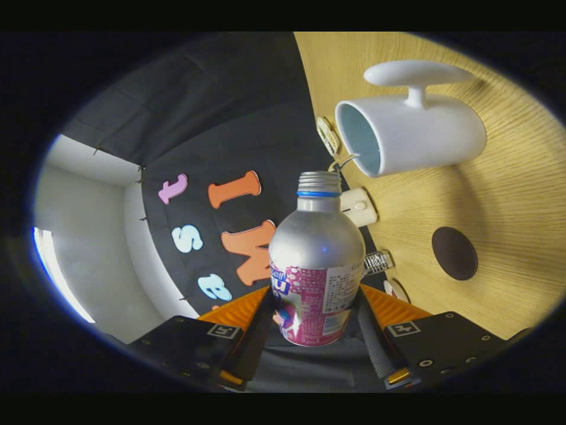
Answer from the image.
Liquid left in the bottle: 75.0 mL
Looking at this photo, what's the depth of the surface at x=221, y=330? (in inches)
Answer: 2.8 inches.
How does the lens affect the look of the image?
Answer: The view is strongly curved and dark around the edges, like a fisheye picture.
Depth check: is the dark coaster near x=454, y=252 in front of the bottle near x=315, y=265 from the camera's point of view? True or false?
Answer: False.
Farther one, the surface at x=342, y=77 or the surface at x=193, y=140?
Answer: The surface at x=193, y=140.
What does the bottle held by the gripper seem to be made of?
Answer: It seems to be made of metal, probably aluminium.
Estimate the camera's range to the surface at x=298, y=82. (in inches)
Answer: 29.3 inches.
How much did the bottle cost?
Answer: I can't tell the bottle's price from the photo.
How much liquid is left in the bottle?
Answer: The bottle has 75.0 mL of liquid left.
